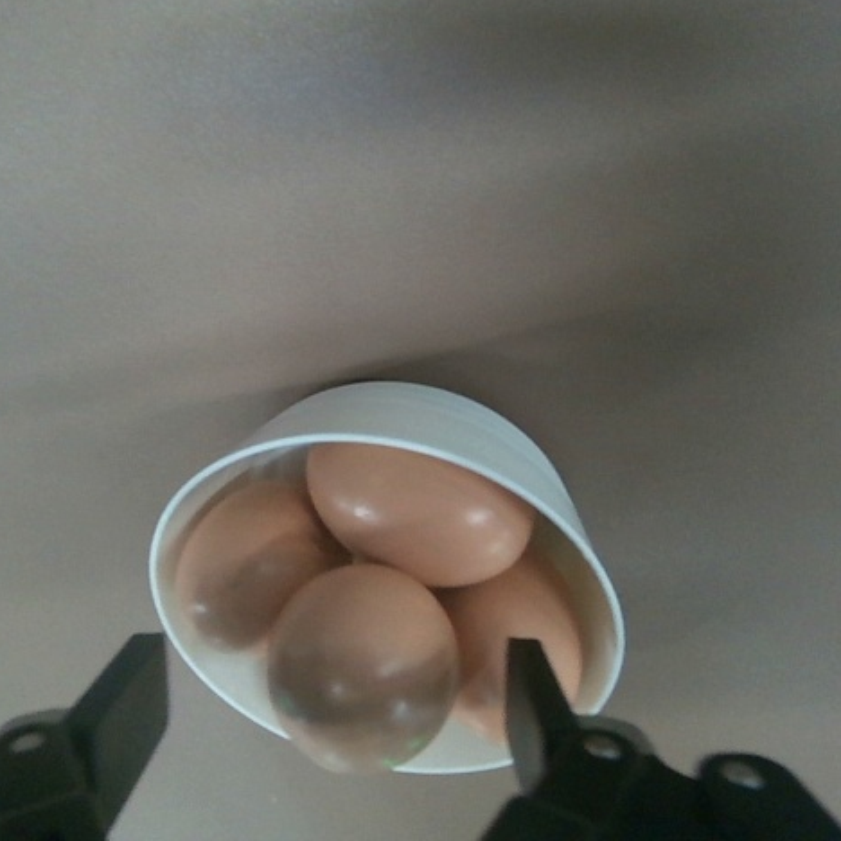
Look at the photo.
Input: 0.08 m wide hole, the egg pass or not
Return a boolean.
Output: True
